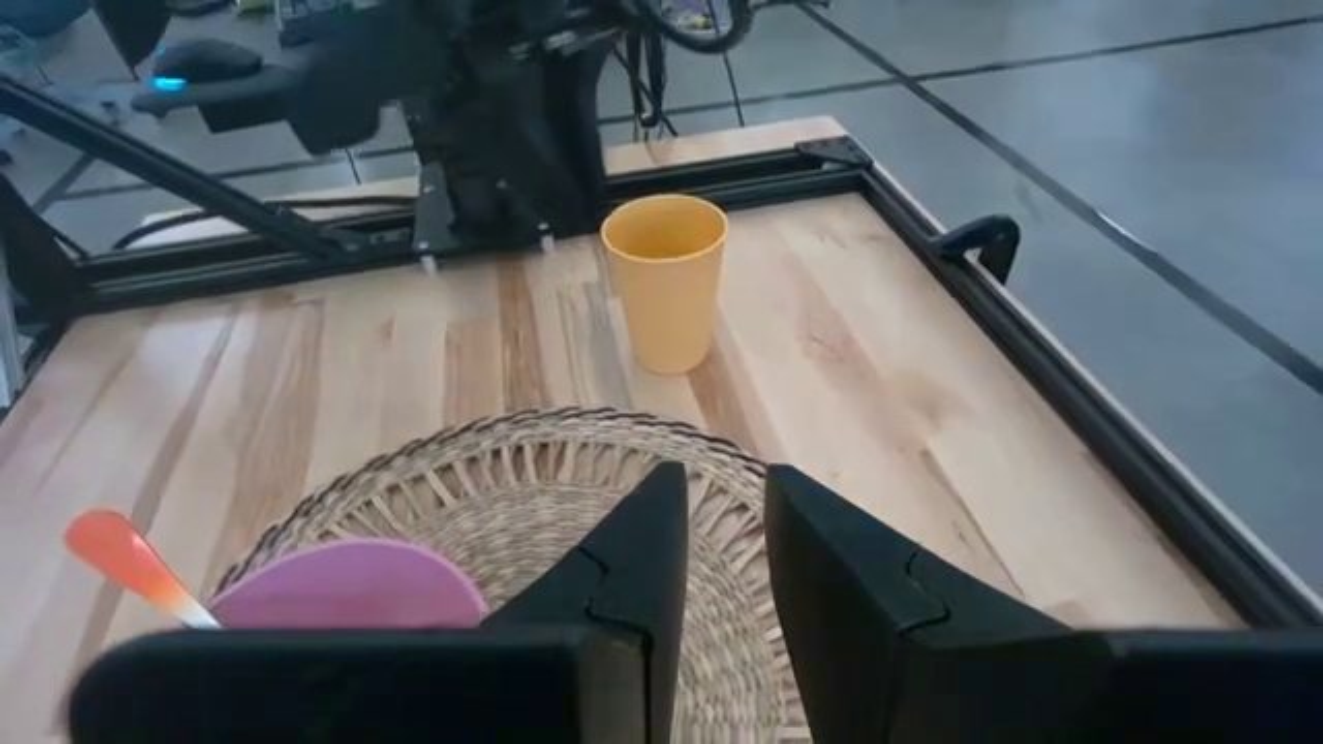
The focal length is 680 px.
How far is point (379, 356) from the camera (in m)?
0.520
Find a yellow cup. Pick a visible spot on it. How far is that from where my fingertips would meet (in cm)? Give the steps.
Where the fingertips would meet: pixel (725, 491), depth: about 10.9 cm
Yellow cup: pixel (662, 280), depth: about 41.8 cm
Forward = object depth - fingertip depth = 41.8 - 10.9 = 30.9 cm
Right of the fingertips: about -0.9 cm
Down from the fingertips: about -7.8 cm
Distance = sqrt(forward^2 + right^2 + down^2) = sqrt(30.9^2 + (-0.9)^2 + (-7.8)^2) = 31.9 cm
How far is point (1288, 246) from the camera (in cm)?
200.0
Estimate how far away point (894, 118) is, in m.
2.790
